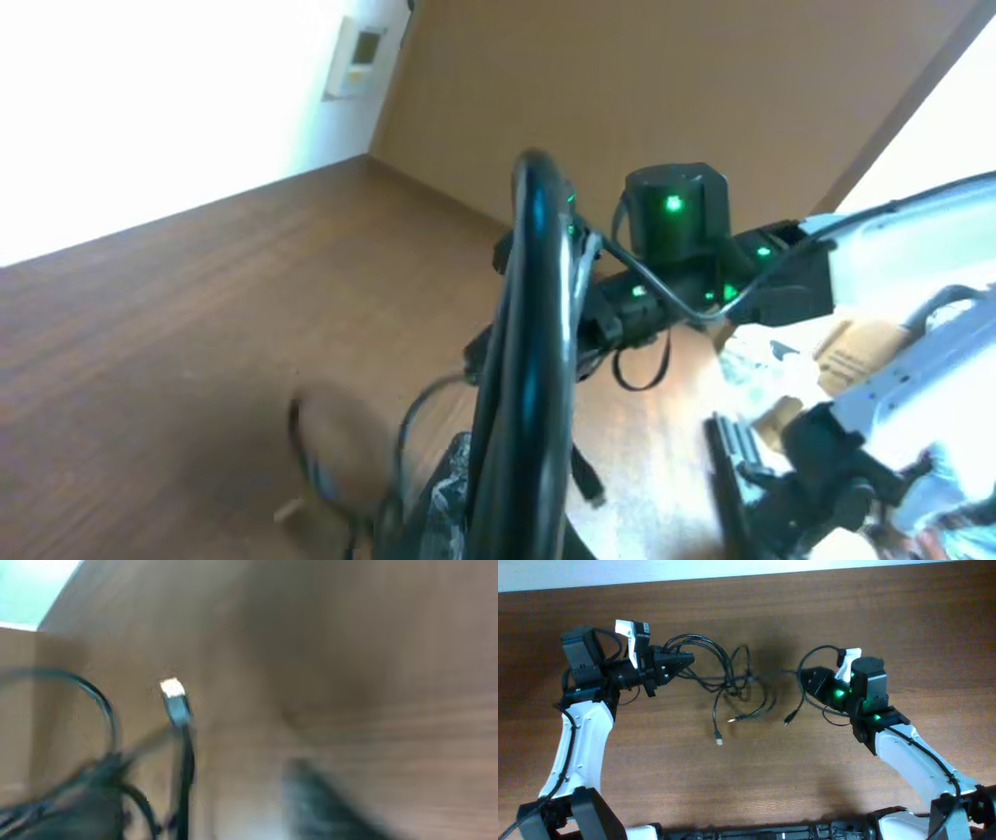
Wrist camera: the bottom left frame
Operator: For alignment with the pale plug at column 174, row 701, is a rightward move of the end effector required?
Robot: No
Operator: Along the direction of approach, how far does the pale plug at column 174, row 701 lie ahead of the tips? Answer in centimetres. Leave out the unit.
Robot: 23.3
